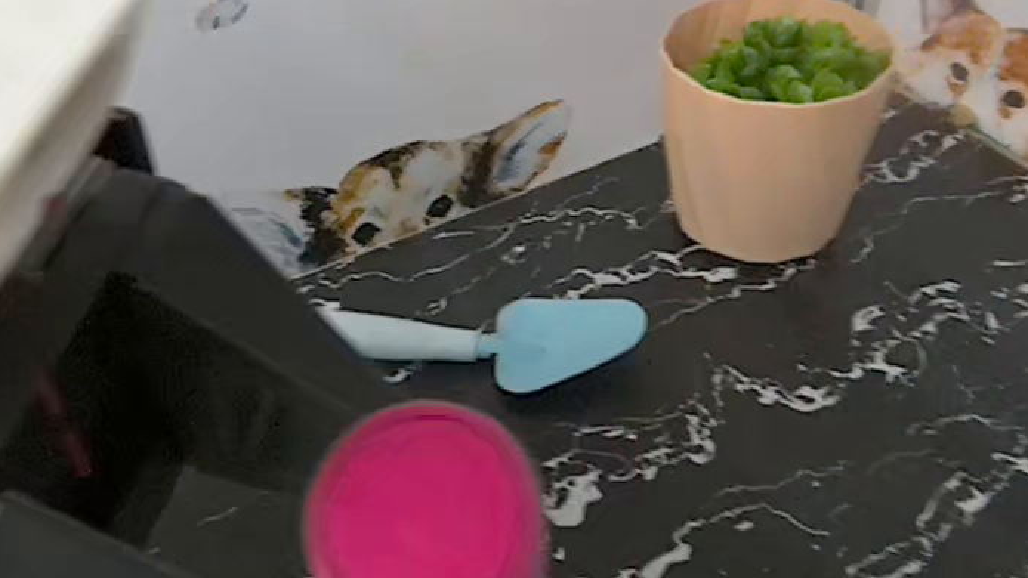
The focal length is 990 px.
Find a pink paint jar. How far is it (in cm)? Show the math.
Pixel: (428, 540)
Endpoints: (306, 554), (546, 554)
Size in the image = 546 - 306 = 240 px
Real size: about 2.9 cm
Depth = focal length * real size / size in the image = 990 * 2.9 / 240 = 12.0 cm
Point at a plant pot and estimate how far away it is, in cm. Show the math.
Pixel: (763, 158)
Endpoints: (665, 129), (879, 124)
Size in the image = sqrt((879 - 665)^2 + (129 - 124)^2) = 214 px
Real size: about 11.7 cm
Depth = focal length * real size / size in the image = 990 * 11.7 / 214 = 54.1 cm
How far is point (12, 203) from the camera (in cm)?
8.5
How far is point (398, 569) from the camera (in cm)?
12.0
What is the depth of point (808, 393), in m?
0.54
